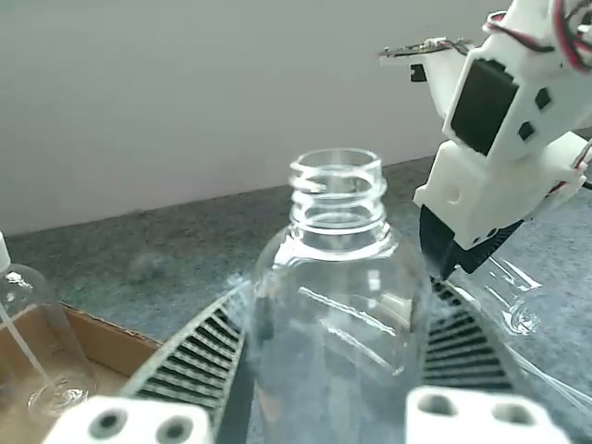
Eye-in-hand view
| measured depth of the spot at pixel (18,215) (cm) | 41.9 |
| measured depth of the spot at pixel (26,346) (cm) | 23.5 |
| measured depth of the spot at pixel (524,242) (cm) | 36.8 |
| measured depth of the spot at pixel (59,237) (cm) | 42.4 |
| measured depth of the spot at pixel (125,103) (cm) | 39.6 |
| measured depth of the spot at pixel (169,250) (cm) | 39.4 |
